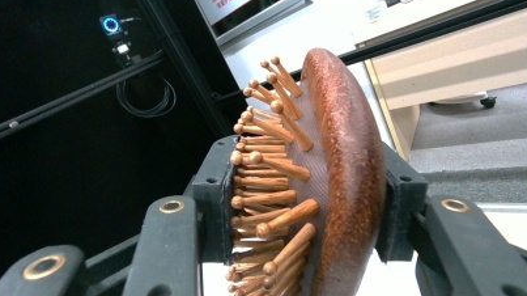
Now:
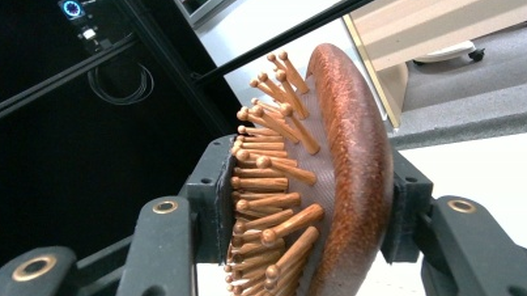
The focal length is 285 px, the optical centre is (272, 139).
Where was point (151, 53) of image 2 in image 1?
[176, 70]
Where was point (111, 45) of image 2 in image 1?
[141, 60]
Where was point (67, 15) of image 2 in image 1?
[105, 30]
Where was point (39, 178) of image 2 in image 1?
[60, 181]
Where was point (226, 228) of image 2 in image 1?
on the gripper
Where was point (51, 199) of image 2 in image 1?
[68, 202]
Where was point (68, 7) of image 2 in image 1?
[108, 23]
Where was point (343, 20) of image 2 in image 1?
[363, 61]
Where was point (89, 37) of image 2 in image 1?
[122, 51]
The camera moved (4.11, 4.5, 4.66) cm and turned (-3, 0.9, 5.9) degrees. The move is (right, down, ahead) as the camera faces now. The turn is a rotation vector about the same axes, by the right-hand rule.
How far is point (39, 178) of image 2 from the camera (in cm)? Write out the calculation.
Same point in image 1: (60, 181)
Lens distortion: small
Without the rotation = (60, 181) rotated by (3, -0.9, -5.9) degrees = (60, 188)
Shift in x = 60 - 39 = 21 px
Pixels from centre = 60 - 272 = -212 px
Depth = (focal length × move right - pixels from centre × move ahead) / shift = (285 × 4.11 - (-212) × 4.66) / 21 = (1171.35 - (-987.92)) / 21 = 2159.27 / 21 = 102.8 cm
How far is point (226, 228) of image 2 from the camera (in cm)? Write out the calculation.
Same point in image 1: it moves with the camera, so can't triangulate
Depth ≈ 8.6 cm
